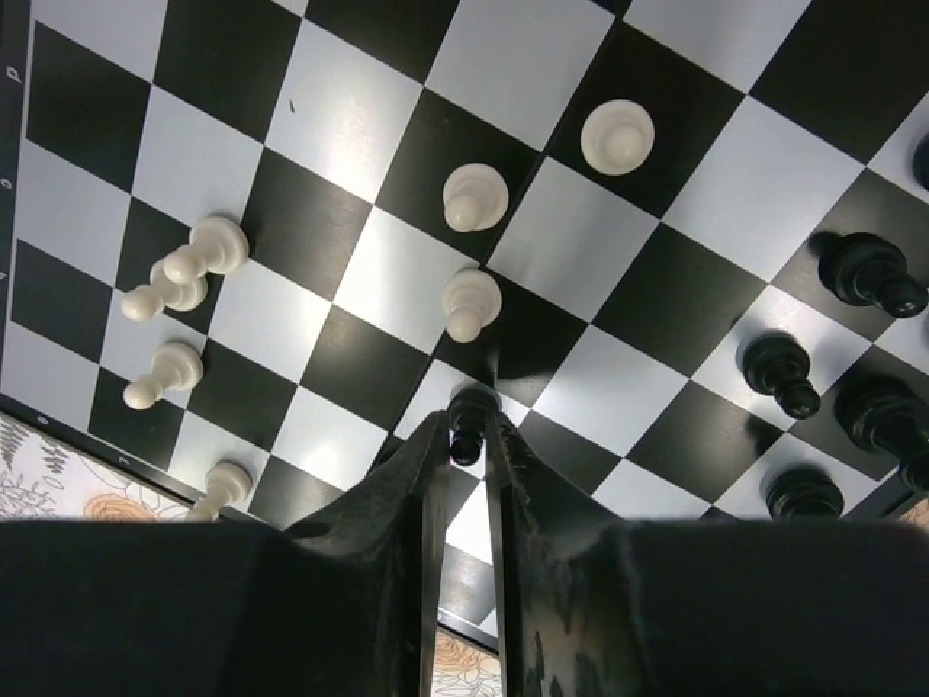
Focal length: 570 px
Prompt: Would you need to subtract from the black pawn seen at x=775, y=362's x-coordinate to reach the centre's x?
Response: yes

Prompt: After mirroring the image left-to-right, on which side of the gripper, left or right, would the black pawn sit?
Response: left

